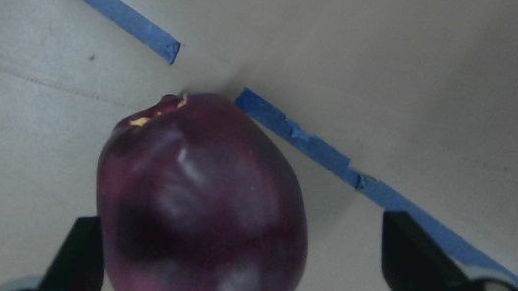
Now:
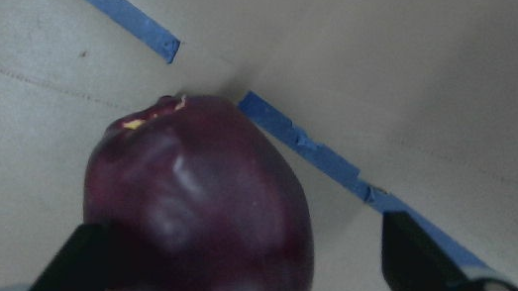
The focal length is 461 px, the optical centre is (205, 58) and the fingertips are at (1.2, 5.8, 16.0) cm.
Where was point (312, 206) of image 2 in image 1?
[305, 191]
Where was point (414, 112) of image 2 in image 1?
[401, 104]
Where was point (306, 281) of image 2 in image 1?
[301, 256]
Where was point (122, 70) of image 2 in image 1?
[128, 71]
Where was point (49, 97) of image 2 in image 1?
[61, 98]
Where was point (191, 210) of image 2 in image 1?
[195, 196]
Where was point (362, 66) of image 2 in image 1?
[350, 63]
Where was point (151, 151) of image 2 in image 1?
[157, 145]
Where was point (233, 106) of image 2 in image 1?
[230, 102]
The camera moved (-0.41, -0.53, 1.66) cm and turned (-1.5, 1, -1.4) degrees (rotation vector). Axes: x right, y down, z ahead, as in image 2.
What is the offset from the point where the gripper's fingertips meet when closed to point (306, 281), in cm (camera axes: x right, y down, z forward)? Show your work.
Same point in image 1: (301, 256)
Lens distortion: small
With the camera's turn undone = (301, 256) rotated by (1.5, -1, 1.4) degrees = (287, 243)
Shift in y = 243 - 281 = -38 px
Pixels from centre = 243 - 58 = 185 px
Depth = (focal length · move down - pixels from centre · move ahead) / shift = (461 · (-0.53) - 185 · 1.66) / (-38) = (-244.33 - 307.1) / (-38) = -551.43 / (-38) = 14.5 cm
Right of the camera = (x - centre x) · depth / focal length = (306 - 205) · 14.5 / 461 = 3.2 cm
Down from the camera = (y - centre y) · depth / focal length = (281 - 58) · 14.5 / 461 = 7.0 cm
Offset = (right, down, depth) - fingertips = (3.2, 7.0, 14.5) - (1.2, 5.8, 16.0) = (2.0, 1.2, -1.5) cm
If I closed now, would that point be between the fingertips? maybe
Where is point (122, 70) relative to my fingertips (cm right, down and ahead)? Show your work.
Same point in image 1: (128, 71)
Lens distortion: small
With the camera's turn undone = (128, 71) rotated by (1.5, -1, 1.4) degrees = (120, 57)
Shift in y = 57 - 70 = -13 px
Pixels from centre = 57 - 58 = -1 px
Depth = (focal length · move down - pixels from centre · move ahead) / shift = (461 · (-0.53) - (-1) · 1.66) / (-13) = (-244.33 - (-1.66)) / (-13) = -242.67 / (-13) = 18.7 cm
Right of the camera = (x - centre x) · depth / focal length = (122 - 205) · 18.7 / 461 = -3.4 cm
Down from the camera = (y - centre y) · depth / focal length = (70 - 58) · 18.7 / 461 = 0.5 cm
Offset = (right, down, depth) - fingertips = (-3.4, 0.5, 18.7) - (1.2, 5.8, 16.0) = (-4.6, -5.3, 2.7) cm
If I closed now, would that point be between the fingertips? no
